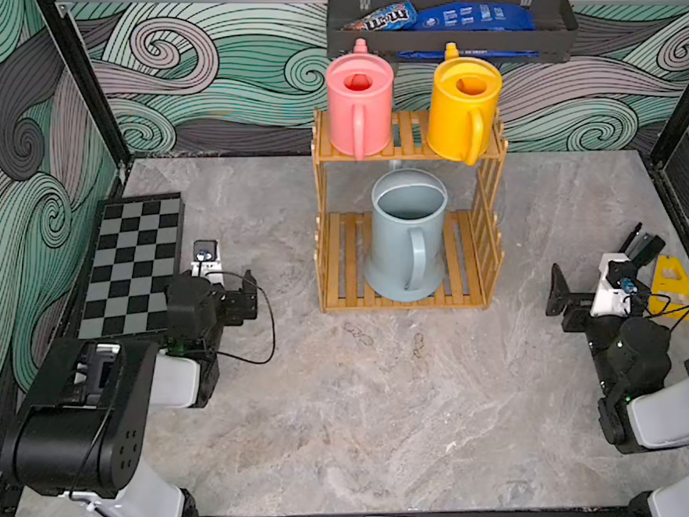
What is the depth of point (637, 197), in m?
1.177
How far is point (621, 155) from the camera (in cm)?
124.0
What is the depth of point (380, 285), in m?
0.972
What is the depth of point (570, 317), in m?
0.817
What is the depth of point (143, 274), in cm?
99.4
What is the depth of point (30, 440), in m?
0.458
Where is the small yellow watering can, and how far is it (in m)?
(463, 92), 0.759 m
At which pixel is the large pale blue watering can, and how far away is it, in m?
(409, 212), 0.846 m
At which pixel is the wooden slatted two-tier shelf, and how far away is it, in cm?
(474, 247), 105.5 cm
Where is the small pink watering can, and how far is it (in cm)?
(360, 88), 76.6 cm
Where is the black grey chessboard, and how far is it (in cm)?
(139, 236), 105.4 cm
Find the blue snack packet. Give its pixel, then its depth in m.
(516, 16), 0.940 m
